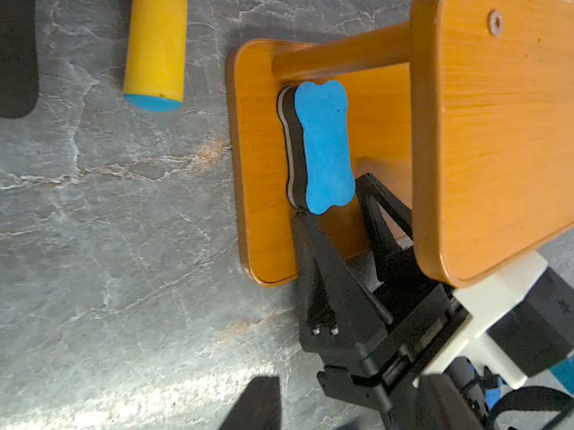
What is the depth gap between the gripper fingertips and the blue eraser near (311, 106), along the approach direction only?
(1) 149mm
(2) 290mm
(1) 149mm
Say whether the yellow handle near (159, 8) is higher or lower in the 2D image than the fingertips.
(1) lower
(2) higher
(2) higher
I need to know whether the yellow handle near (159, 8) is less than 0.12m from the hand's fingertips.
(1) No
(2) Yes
(1) No
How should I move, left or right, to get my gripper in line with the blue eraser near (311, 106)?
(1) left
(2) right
(1) left
